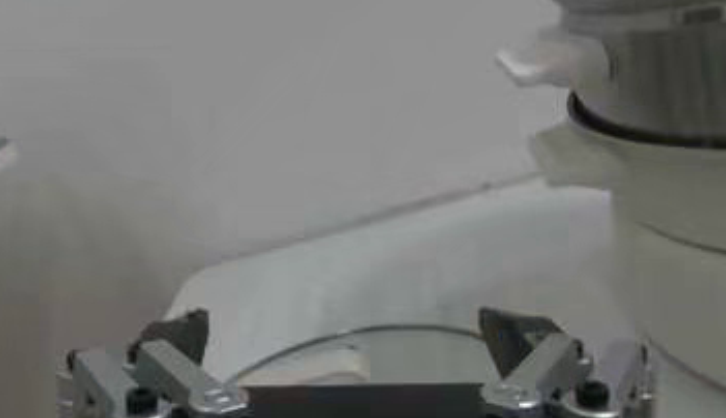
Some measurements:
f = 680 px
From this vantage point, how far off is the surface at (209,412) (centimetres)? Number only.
16.0
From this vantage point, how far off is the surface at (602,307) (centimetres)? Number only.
48.5
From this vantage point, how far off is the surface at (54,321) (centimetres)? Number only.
82.6
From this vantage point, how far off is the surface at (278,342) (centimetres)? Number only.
56.5
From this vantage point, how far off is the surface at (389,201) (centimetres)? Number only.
75.4
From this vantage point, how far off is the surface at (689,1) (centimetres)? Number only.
28.4
